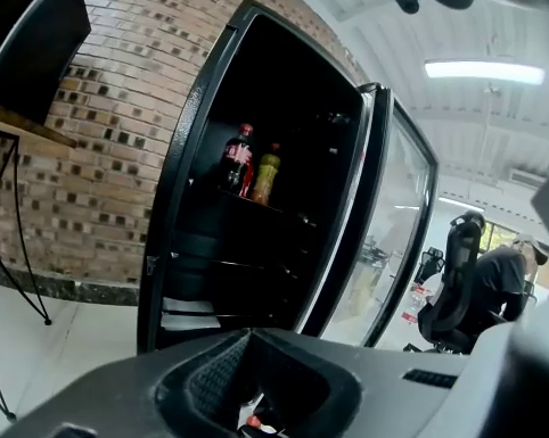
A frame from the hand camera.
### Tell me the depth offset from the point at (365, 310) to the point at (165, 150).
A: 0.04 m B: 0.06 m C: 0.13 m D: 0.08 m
C: 0.13 m

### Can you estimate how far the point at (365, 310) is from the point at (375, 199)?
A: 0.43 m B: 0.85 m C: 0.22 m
A: 0.43 m

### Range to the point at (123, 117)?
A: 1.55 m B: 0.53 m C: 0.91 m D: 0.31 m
B: 0.53 m

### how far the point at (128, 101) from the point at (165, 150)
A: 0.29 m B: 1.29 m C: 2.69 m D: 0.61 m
A: 0.29 m

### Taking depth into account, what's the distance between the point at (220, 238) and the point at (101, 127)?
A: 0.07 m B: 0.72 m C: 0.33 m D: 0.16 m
B: 0.72 m

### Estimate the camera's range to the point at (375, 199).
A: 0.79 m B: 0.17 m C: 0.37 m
C: 0.37 m

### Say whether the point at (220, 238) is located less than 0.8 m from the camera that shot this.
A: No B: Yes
B: Yes

